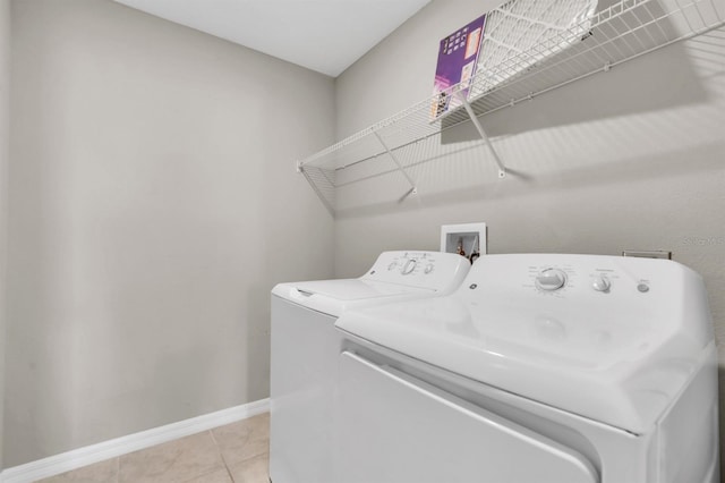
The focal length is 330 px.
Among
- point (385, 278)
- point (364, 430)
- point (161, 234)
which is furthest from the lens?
point (161, 234)

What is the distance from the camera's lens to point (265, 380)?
7.34 feet

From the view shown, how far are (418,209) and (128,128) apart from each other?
167 centimetres

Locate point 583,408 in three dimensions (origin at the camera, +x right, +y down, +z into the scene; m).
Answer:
(0.30, 0.23, 0.44)

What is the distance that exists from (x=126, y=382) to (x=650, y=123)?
8.54 feet

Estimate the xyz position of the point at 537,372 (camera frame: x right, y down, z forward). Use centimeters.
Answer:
(27, 20, 49)

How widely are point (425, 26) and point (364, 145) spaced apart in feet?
2.50

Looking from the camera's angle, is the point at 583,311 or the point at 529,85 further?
the point at 529,85

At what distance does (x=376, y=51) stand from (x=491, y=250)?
61.7 inches

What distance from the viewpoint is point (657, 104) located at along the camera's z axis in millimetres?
1007

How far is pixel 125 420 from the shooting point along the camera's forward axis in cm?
179

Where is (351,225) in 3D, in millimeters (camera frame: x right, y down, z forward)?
(-78, -120, 2367)

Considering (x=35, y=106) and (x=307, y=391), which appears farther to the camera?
(x=35, y=106)

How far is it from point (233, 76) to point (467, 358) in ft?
7.48

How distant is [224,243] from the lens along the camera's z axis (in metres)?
2.10

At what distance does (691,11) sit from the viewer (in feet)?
3.08

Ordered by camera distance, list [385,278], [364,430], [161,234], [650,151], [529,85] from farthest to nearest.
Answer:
[161,234] > [385,278] > [529,85] > [650,151] > [364,430]

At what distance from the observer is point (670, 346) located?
0.57 meters

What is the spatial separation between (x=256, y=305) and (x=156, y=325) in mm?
574

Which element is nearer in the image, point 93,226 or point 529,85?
point 529,85

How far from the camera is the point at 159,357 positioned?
1881 millimetres

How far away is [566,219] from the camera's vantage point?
3.98 ft

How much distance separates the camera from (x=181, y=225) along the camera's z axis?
6.42ft
